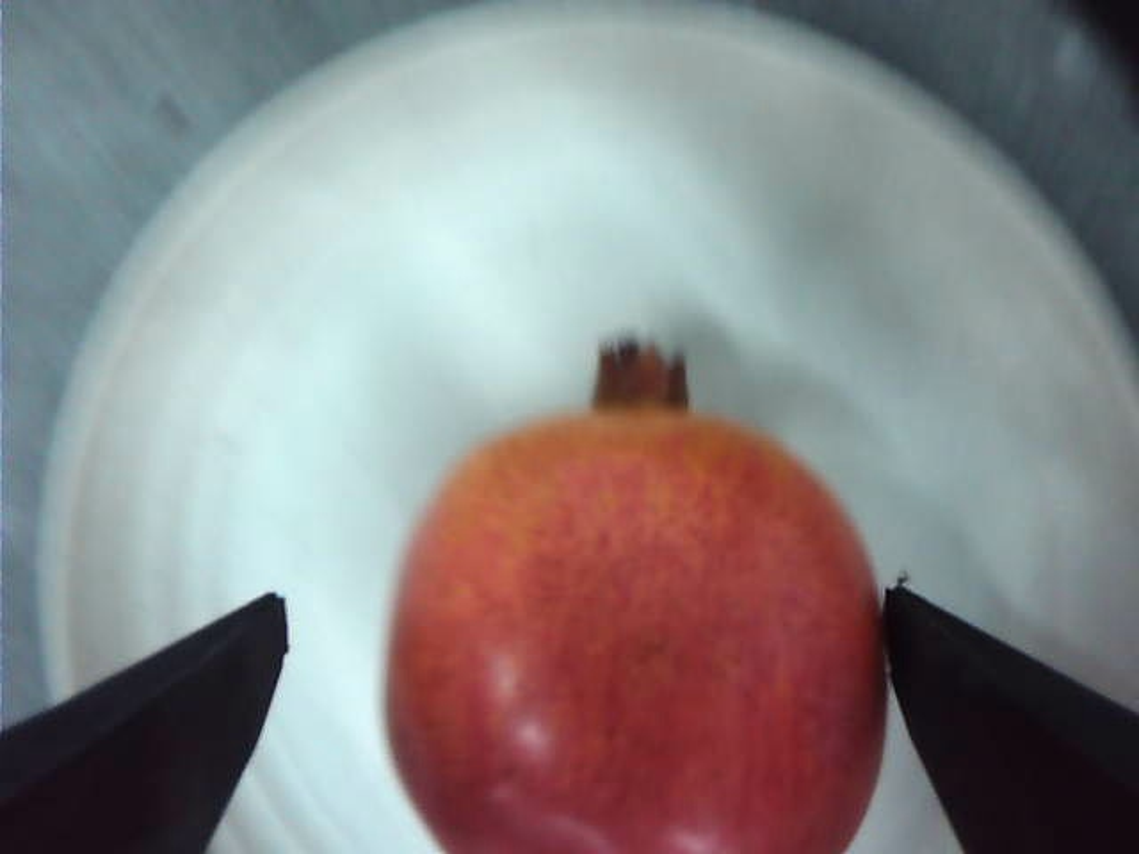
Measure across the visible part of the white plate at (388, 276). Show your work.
Real size ≈ 22.0 cm
Opposite edges: (49, 513), (1102, 297)
Apparent size = √((1102 − 49)² + (513 − 297)²) = 1075 px
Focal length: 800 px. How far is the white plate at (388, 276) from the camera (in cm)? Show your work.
Distance from the camera = focal length × real size ÷ apparent size = 800 × 22.0 ÷ 1075 = 16.4 cm
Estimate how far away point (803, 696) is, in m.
0.096
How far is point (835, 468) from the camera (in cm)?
16.0
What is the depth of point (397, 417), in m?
0.168
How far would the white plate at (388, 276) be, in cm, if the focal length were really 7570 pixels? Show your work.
Distance from the camera = focal length × real size ÷ apparent size = 7570 × 22.0 ÷ 1075 = 154.9 cm
